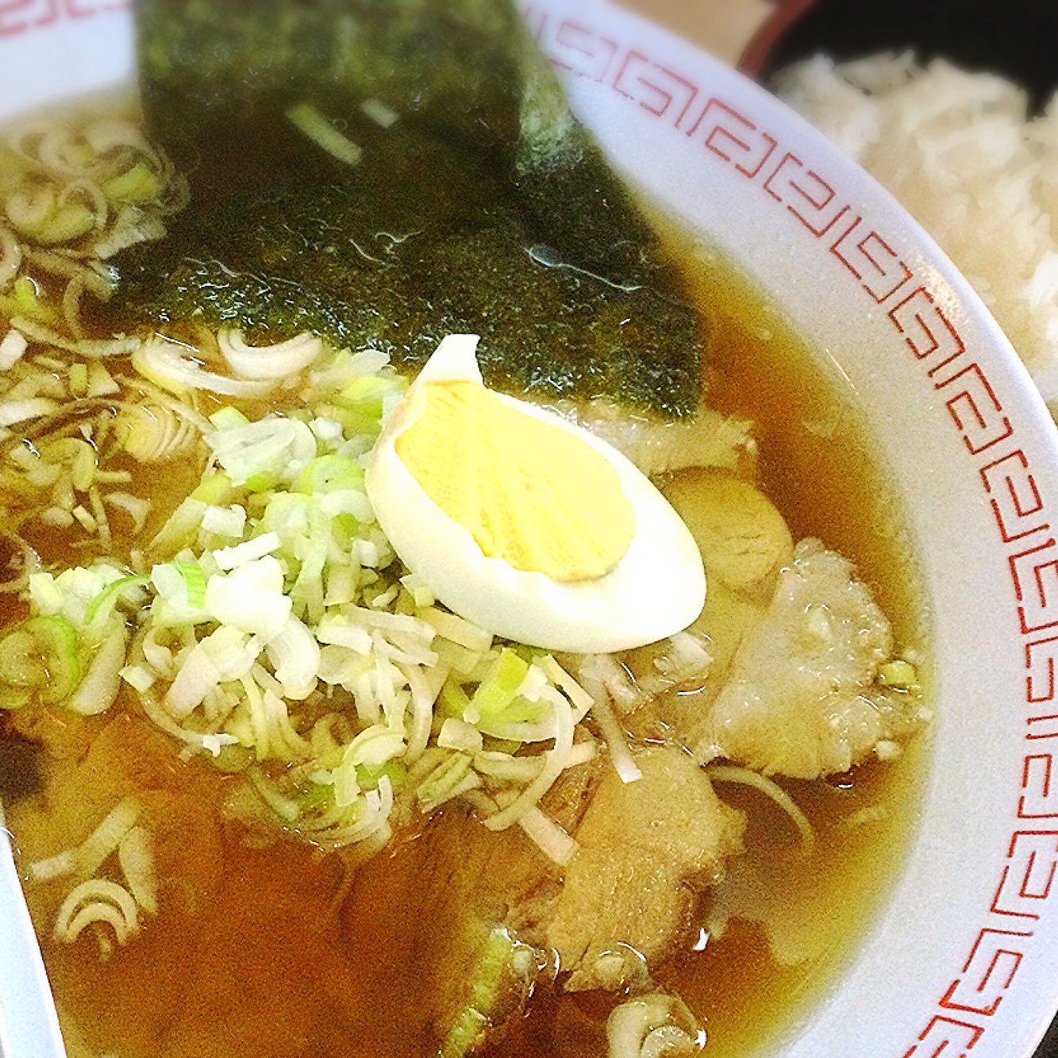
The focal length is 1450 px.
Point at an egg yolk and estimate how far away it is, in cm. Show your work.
Pixel: (517, 483)
Endpoints: (420, 415), (623, 555)
Apparent size = √((623 − 420)² + (555 − 415)²) = 247 px
True size ≈ 3.5 cm
Distance from the camera = focal length × true size / apparent size = 1450 × 3.5 / 247 = 20.5 cm
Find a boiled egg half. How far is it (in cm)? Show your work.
Pixel: (529, 517)
Endpoints: (390, 417), (682, 628)
Apparent size = √((682 − 390)² + (628 − 417)²) = 360 px
True size ≈ 5.2 cm
Distance from the camera = focal length × true size / apparent size = 1450 × 5.2 / 360 = 20.9 cm
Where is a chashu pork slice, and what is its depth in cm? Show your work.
Pixel: (638, 870)
Endpoints: (573, 987), (697, 766)
Apparent size = √((697 − 573)² + (987 − 766)²) = 253 px
True size ≈ 3.7 cm
Distance from the camera = focal length × true size / apparent size = 1450 × 3.7 / 253 = 21.2 cm
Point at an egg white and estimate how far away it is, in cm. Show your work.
Pixel: (536, 595)
Endpoints: (373, 452), (685, 628)
Apparent size = √((685 − 373)² + (628 − 452)²) = 358 px
True size ≈ 5.2 cm
Distance from the camera = focal length × true size / apparent size = 1450 × 5.2 / 358 = 21.1 cm
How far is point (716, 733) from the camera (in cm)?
22.3
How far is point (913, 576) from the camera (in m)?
0.233
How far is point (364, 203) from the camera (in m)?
0.255
